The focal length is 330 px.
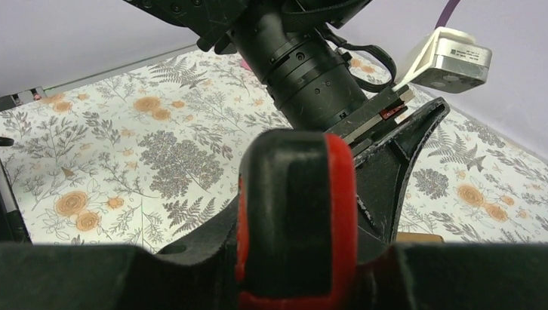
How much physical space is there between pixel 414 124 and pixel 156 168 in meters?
0.40

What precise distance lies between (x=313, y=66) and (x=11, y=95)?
66.0 centimetres

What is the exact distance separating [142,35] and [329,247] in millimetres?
799

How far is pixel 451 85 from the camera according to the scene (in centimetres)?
23.2

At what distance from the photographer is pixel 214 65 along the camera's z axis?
0.69 meters

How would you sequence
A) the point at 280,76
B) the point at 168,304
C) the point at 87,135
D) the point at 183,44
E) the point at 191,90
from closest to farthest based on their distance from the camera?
1. the point at 168,304
2. the point at 280,76
3. the point at 87,135
4. the point at 191,90
5. the point at 183,44

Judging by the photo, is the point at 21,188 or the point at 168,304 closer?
the point at 168,304

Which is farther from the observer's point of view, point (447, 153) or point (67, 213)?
point (447, 153)

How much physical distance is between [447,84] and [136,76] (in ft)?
1.93

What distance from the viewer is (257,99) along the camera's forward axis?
621 millimetres

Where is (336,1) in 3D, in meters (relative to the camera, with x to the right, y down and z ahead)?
(0.038, -0.095, 0.198)

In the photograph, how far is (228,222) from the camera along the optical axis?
0.10m

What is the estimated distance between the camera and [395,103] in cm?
21.0

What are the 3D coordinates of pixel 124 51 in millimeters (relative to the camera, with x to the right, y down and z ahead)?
(-336, -234, 737)

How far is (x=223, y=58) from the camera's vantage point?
2.340 feet

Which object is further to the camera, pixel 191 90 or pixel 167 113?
pixel 191 90

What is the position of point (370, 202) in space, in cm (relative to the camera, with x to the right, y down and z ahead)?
(6.0, 3.0, 20.2)

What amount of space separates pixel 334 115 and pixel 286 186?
0.16 m

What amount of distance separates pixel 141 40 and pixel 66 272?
2.667ft

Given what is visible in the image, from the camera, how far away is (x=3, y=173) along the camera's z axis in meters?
0.47

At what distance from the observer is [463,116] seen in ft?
2.06

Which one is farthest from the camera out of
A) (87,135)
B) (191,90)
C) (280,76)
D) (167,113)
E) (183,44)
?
(183,44)

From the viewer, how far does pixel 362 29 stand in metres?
0.77
